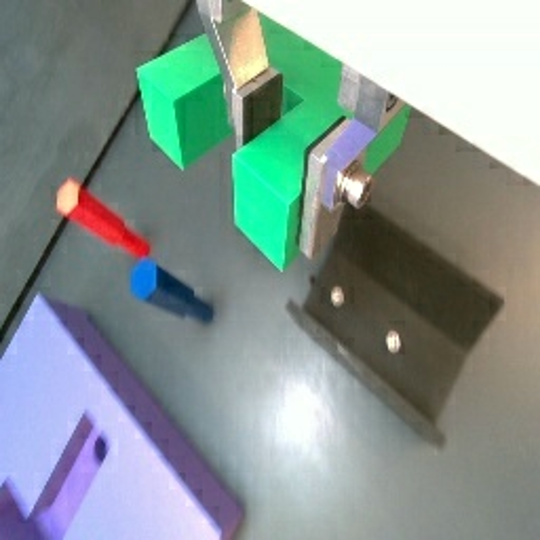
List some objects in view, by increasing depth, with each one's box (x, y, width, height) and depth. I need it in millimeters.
- purple plastic block: [321, 120, 54, 89]; 121 mm
- blue plastic peg: [131, 257, 82, 66]; 218 mm
- red plastic peg: [57, 177, 93, 80]; 250 mm
- black metal bracket: [287, 207, 215, 238]; 262 mm
- purple plastic block: [0, 295, 243, 245]; 280 mm

